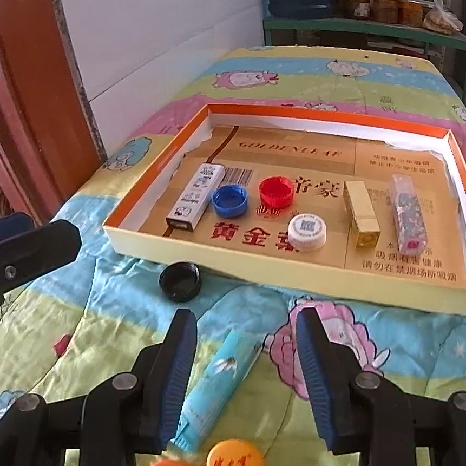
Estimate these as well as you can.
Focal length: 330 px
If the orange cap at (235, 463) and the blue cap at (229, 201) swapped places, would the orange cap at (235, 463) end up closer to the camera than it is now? no
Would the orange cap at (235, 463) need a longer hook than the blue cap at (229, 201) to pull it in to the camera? no
